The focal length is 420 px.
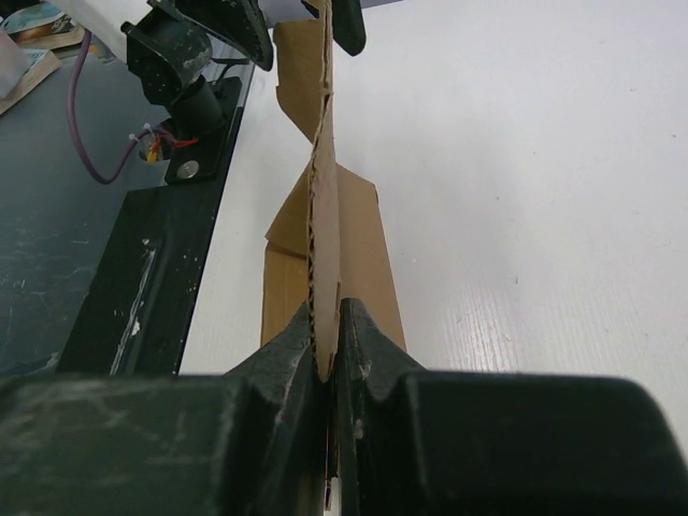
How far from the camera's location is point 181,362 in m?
0.39

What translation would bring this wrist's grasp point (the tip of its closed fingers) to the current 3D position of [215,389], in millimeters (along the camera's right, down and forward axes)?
(-8, -8, -116)

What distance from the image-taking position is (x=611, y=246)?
0.35 metres

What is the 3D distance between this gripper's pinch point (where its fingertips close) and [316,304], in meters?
0.05

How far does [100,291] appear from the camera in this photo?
44.7cm

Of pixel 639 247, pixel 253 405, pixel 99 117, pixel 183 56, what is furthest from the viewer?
pixel 99 117

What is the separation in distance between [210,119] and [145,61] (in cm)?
10.4

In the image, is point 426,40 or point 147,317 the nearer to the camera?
point 147,317

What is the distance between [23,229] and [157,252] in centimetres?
22.6

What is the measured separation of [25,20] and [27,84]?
0.24 metres

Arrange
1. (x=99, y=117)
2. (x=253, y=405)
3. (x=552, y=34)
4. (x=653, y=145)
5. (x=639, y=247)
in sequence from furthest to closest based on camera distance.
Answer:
(x=99, y=117)
(x=552, y=34)
(x=653, y=145)
(x=639, y=247)
(x=253, y=405)

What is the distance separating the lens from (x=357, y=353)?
0.303ft

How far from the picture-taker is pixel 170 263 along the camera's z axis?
44.8cm

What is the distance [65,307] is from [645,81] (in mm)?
658

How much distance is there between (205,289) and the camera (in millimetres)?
421

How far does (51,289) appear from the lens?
18.43 inches

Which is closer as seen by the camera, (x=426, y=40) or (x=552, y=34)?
(x=552, y=34)

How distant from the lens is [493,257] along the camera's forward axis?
1.211 ft

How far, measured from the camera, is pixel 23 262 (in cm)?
50.4

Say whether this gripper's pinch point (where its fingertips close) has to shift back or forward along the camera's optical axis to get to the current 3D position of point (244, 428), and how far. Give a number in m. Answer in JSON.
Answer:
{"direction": "back", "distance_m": 0.115}

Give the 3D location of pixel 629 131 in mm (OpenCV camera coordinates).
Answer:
(276, -122, 409)

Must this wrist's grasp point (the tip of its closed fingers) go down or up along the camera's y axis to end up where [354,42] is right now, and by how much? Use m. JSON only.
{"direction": "up", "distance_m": 0.155}

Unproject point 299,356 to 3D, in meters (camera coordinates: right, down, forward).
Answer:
(-0.010, 0.021, 0.090)

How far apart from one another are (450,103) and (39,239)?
0.53 m

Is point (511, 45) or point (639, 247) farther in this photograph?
point (511, 45)

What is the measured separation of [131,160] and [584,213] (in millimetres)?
540

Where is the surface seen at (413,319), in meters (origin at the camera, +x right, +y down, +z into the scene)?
(0.057, 0.053, 0.356)
